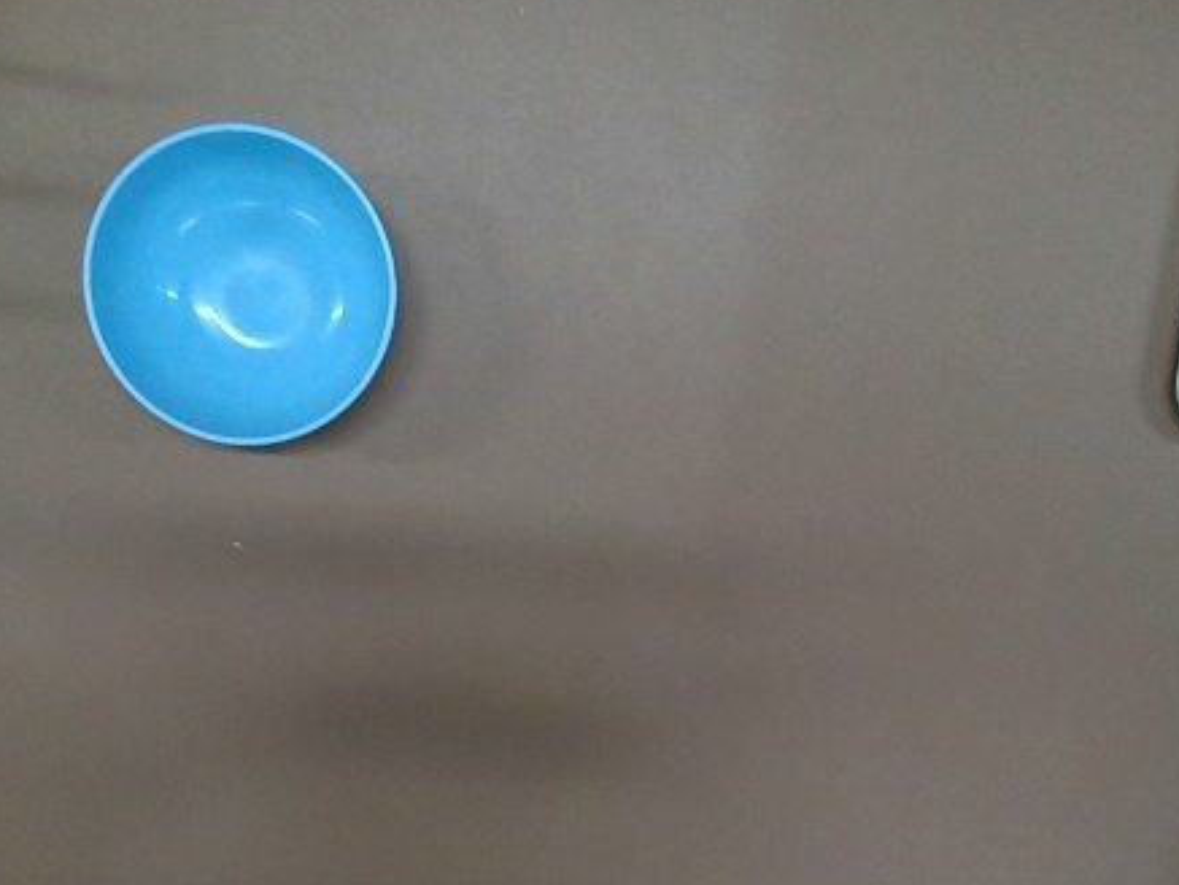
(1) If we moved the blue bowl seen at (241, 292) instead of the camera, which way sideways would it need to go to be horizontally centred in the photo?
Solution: Right
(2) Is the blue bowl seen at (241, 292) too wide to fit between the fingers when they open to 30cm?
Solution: No
